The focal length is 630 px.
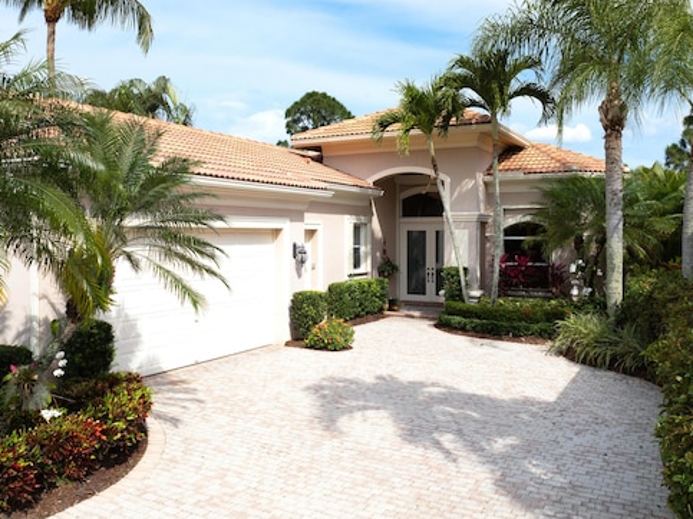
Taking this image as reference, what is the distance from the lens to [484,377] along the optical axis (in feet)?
37.3

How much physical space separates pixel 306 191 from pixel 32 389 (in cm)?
816

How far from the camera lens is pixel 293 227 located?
47.1 ft

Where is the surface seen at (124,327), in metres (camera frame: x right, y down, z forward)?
(-3.67, 1.12, 10.21)

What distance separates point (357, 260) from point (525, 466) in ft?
41.0

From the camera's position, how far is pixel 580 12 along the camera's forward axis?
12753 mm

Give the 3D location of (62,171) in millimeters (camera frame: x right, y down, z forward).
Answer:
(-2892, -899, 6314)

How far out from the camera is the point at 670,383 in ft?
17.6

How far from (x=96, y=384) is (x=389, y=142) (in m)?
13.4

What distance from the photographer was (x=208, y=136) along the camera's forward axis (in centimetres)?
1650

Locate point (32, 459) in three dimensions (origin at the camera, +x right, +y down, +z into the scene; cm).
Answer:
(-288, 184, 561)

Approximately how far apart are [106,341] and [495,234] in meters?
10.5

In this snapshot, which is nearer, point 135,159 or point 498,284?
point 135,159

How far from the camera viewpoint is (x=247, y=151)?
54.7 feet

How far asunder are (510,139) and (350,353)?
945 centimetres

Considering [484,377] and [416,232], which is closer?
[484,377]

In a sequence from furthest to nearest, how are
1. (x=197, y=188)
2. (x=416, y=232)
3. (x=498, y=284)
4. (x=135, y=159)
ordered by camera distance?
1. (x=416, y=232)
2. (x=498, y=284)
3. (x=197, y=188)
4. (x=135, y=159)

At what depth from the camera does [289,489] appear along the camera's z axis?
620 centimetres

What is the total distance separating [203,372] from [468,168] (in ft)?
33.7

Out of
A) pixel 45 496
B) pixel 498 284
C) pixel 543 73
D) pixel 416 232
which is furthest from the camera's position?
pixel 416 232

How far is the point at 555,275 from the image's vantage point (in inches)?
696

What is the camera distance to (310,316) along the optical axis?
46.8ft

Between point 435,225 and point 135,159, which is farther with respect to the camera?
point 435,225
